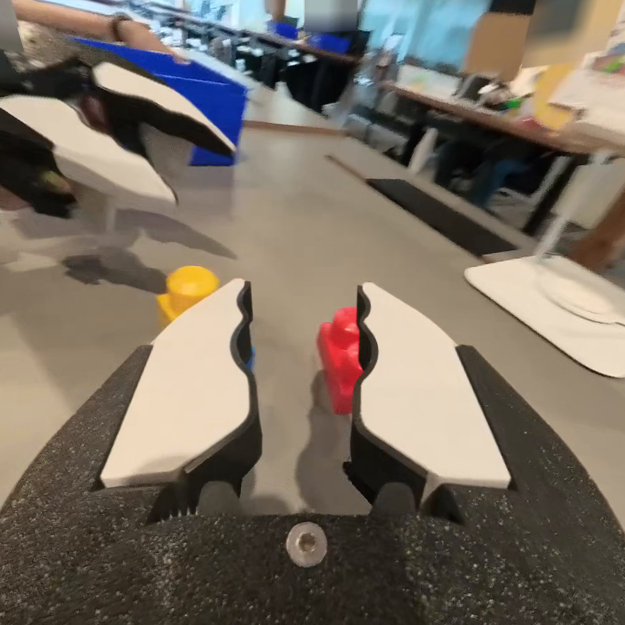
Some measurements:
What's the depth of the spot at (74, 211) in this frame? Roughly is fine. About 0.20 m
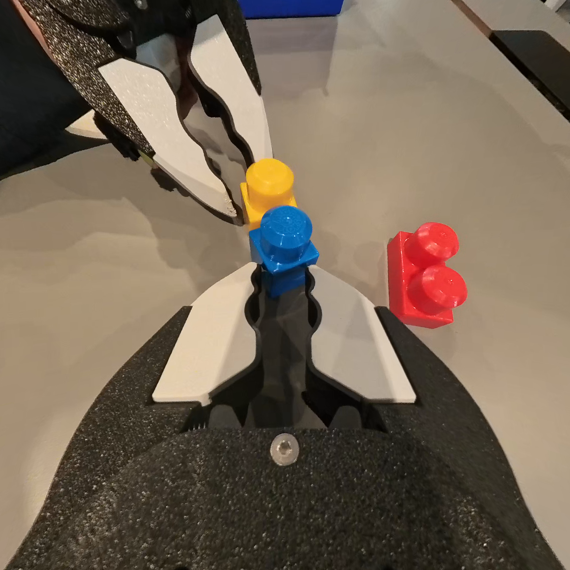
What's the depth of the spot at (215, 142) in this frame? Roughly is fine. About 0.22 m
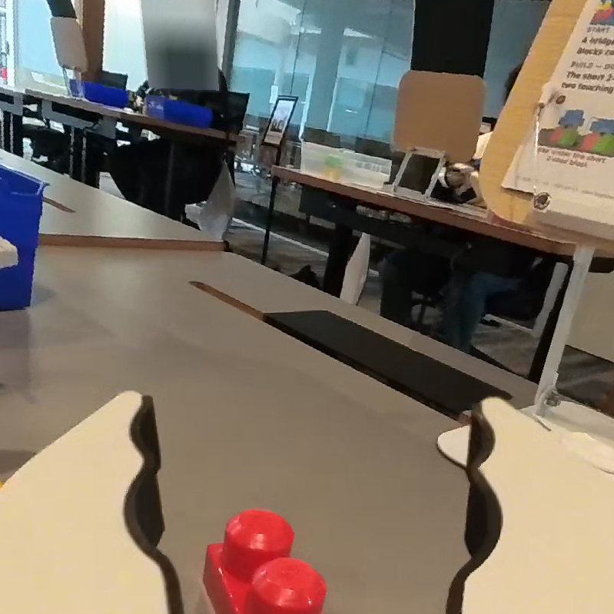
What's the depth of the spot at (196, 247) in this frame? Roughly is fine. About 0.93 m
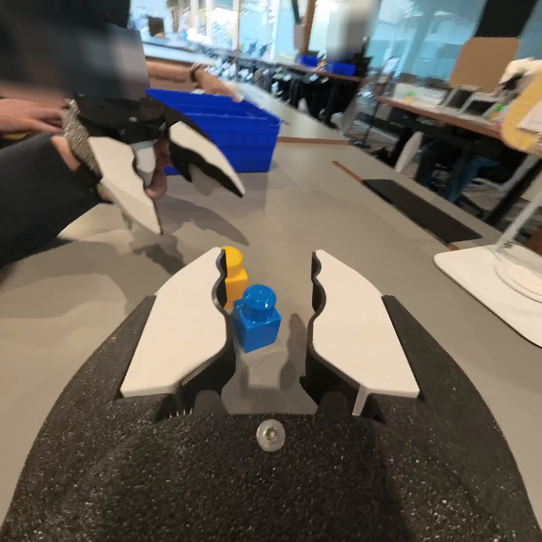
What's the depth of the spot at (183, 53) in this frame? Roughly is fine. About 2.08 m
